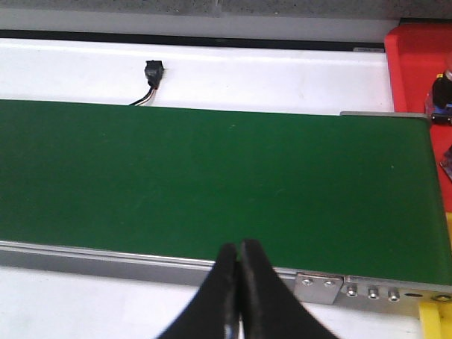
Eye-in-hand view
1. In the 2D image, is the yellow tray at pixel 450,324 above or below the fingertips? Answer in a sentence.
The yellow tray at pixel 450,324 appears below the fingertips in the 2D image.
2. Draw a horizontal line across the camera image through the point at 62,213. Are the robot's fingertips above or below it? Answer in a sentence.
In the camera image, the robot's fingertips are below the point at 62,213.
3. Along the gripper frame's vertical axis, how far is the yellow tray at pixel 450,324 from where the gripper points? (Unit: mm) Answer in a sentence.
The up/down move of the end effector in its own frame that lines it up with the yellow tray at pixel 450,324 is 151 millimeters down.
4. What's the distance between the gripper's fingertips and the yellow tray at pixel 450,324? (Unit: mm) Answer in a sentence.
The gap between the jaw tips and the yellow tray at pixel 450,324 is about 267 millimeters.
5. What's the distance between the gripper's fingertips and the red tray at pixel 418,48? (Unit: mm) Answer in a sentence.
The gap between the jaw tips and the red tray at pixel 418,48 is about 449 millimeters.
